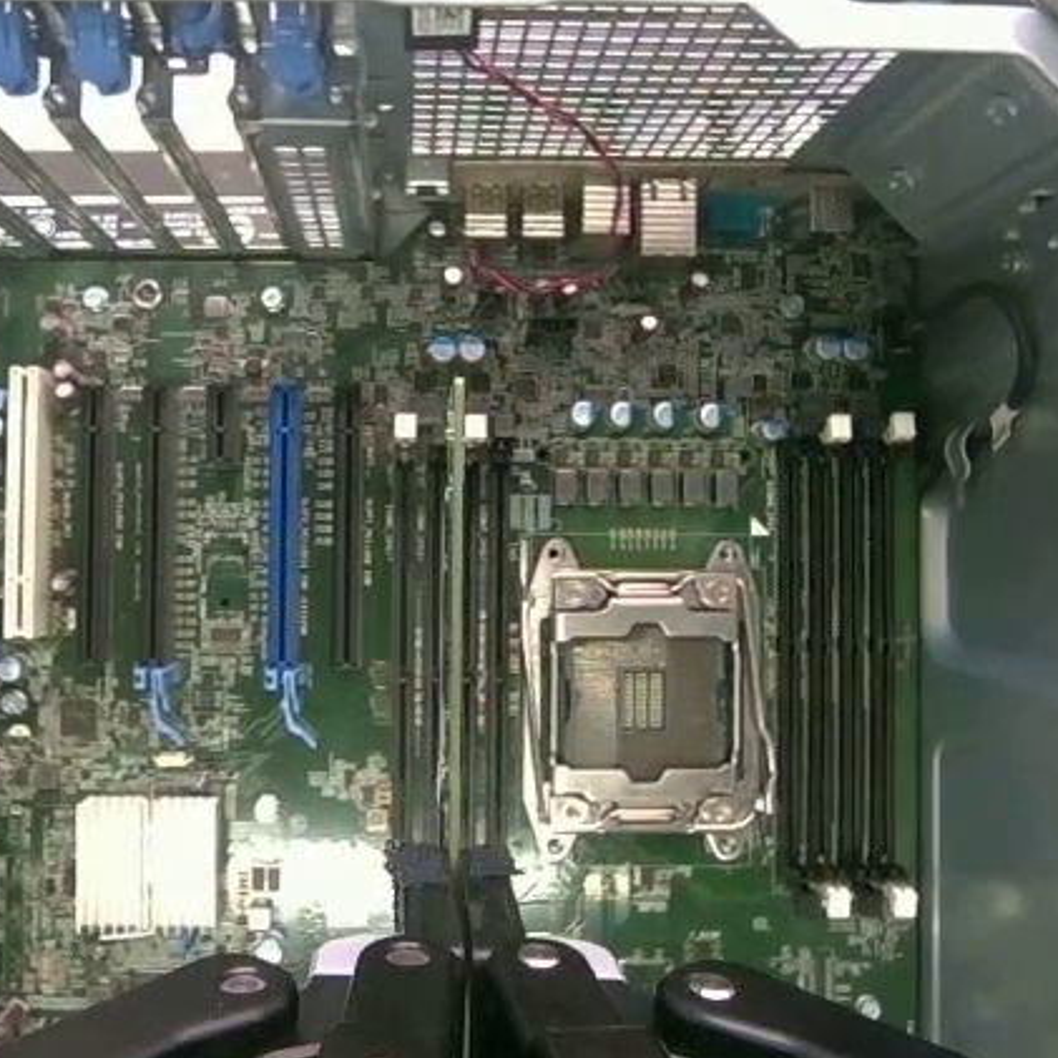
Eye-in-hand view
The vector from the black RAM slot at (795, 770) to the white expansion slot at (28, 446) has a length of ten inches.
